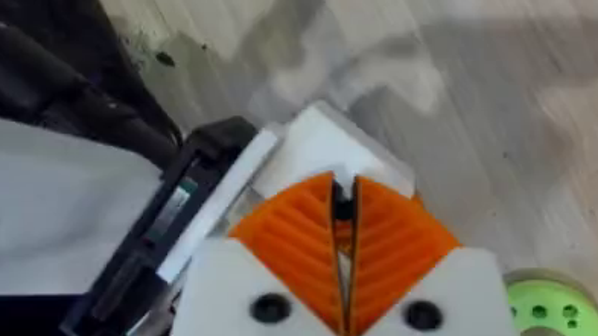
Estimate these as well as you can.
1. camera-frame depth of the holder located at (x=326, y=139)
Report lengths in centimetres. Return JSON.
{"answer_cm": 20.4}
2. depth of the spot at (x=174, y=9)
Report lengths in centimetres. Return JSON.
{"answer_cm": 39.8}
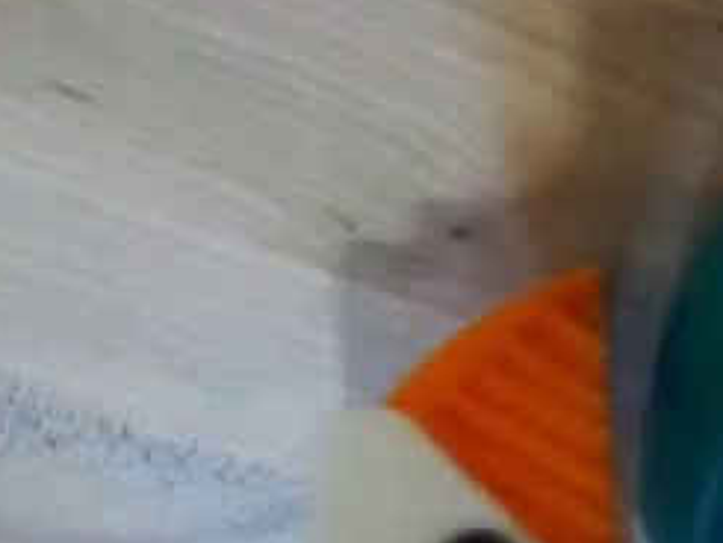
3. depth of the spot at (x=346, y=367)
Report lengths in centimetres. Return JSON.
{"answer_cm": 19.7}
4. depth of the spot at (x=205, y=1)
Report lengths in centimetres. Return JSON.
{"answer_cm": 17.6}
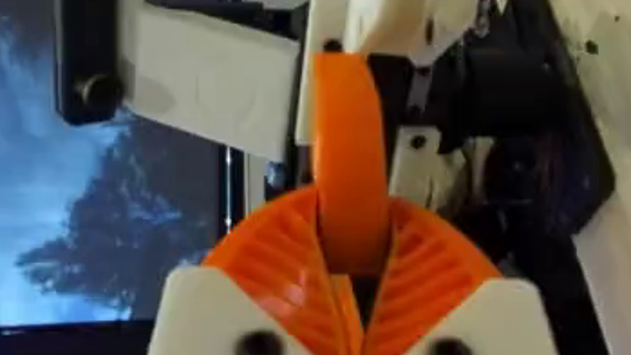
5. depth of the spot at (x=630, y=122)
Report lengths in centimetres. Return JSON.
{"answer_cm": 37.6}
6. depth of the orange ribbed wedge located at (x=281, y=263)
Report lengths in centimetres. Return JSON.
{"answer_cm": 17.2}
